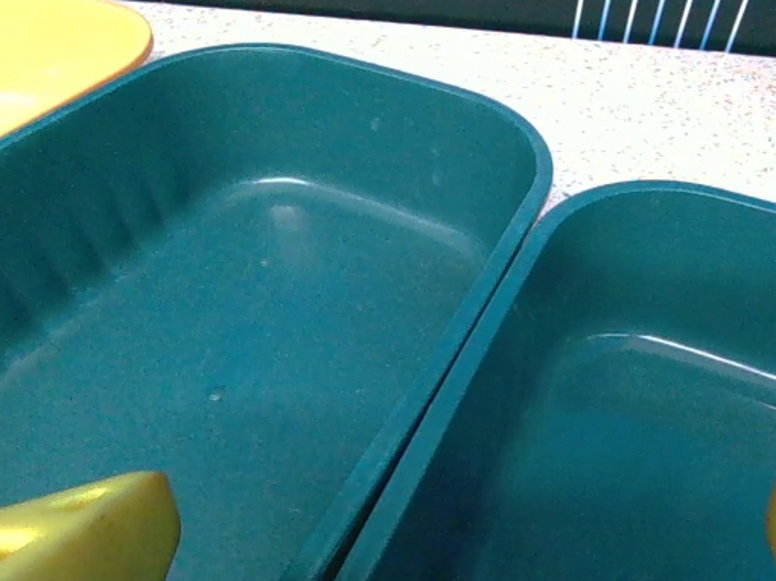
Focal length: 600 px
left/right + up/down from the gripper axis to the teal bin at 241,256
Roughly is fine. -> 9 cm left / 3 cm down.
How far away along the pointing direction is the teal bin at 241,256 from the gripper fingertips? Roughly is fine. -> 16 cm.
